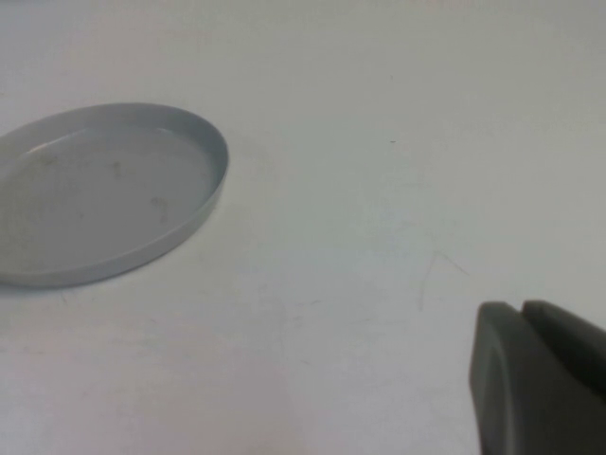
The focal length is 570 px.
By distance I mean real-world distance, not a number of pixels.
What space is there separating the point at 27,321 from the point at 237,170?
171mm

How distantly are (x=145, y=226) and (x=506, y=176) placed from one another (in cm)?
24.2

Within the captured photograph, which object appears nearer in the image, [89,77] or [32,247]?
[32,247]

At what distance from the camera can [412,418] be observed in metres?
0.26

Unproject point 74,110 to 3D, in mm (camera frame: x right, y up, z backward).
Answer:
(-179, 102, -457)

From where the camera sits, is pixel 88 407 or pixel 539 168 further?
pixel 539 168

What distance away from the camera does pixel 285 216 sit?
0.37m

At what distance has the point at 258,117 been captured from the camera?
1.539ft

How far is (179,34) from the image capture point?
607mm

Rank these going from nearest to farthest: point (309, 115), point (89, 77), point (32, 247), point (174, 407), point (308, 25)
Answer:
point (174, 407)
point (32, 247)
point (309, 115)
point (89, 77)
point (308, 25)

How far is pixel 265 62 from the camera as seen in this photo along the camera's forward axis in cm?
54.7

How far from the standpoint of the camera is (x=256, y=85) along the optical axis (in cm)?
51.1

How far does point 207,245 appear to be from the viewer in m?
0.35

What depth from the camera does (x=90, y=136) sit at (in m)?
0.45

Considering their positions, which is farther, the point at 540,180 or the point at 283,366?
the point at 540,180

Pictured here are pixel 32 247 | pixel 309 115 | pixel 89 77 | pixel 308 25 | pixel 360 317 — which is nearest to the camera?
pixel 360 317

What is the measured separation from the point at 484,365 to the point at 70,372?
0.772ft

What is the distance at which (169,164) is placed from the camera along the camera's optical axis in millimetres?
420

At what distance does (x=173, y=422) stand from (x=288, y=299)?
8.9 cm

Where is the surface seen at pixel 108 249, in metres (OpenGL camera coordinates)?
(-0.118, -0.006, -0.353)

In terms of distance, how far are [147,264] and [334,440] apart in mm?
159

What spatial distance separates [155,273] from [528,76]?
0.36m

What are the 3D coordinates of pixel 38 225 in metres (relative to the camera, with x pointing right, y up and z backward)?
(-0.170, 0.010, -0.376)
